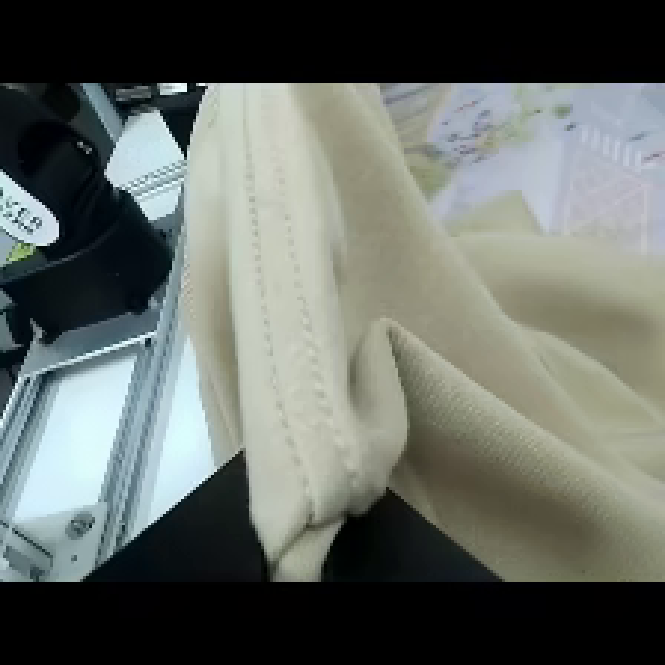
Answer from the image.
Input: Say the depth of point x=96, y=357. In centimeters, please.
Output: 63.9 centimeters
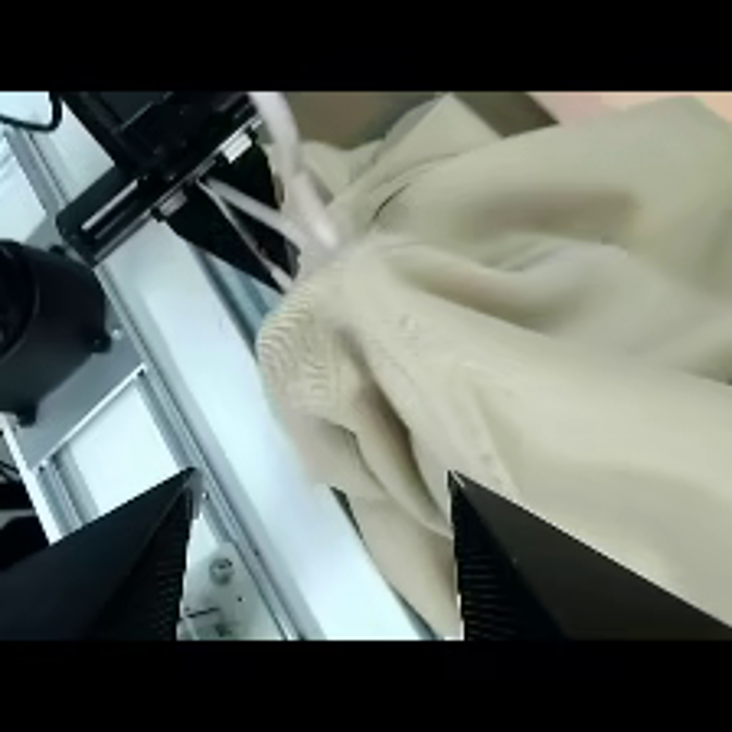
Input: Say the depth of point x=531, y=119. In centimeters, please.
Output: 49.7 centimeters
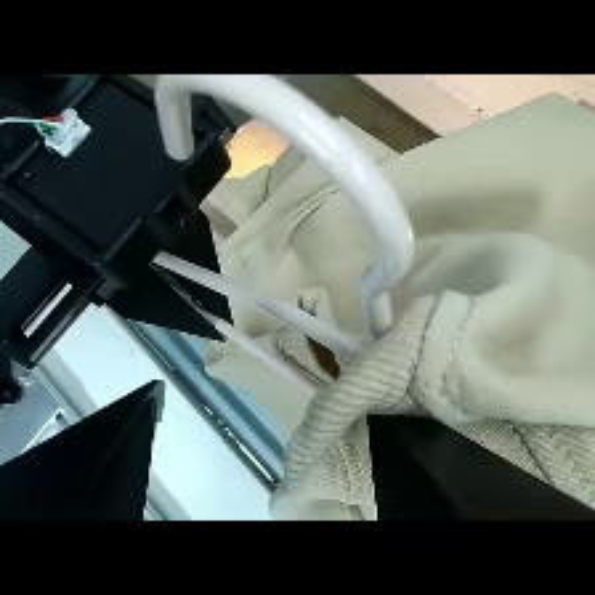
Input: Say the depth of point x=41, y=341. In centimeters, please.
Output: 21.9 centimeters
